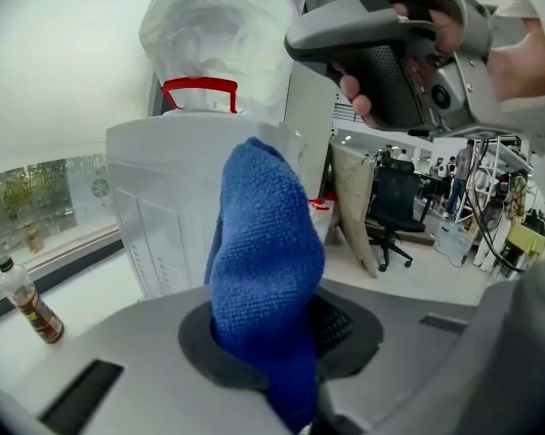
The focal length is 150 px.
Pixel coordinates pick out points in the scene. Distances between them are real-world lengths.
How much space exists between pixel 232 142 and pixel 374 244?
1.804 metres

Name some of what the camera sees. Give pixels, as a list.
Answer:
- blue cloth (263,274)

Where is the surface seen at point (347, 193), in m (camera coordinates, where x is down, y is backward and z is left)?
(-0.160, -1.013, -0.533)

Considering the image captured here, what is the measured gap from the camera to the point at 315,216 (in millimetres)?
1117

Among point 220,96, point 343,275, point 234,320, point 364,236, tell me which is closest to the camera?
point 234,320

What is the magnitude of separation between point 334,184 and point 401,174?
2.914ft

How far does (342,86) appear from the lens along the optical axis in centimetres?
8.7

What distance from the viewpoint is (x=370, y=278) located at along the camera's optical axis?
3.776 feet

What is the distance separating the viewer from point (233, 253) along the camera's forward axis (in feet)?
0.191

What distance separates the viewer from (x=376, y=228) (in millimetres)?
1554

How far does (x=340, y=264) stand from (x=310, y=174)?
82.8cm

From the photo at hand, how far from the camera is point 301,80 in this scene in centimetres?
97.5

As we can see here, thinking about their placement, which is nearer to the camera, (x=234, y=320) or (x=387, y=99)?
(x=234, y=320)

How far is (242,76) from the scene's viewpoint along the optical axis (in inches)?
5.68

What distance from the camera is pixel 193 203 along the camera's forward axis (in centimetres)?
12.5

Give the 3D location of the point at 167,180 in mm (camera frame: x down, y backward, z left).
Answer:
(-32, -127, 99)

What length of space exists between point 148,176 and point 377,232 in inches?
76.95

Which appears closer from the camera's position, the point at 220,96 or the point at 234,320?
the point at 234,320
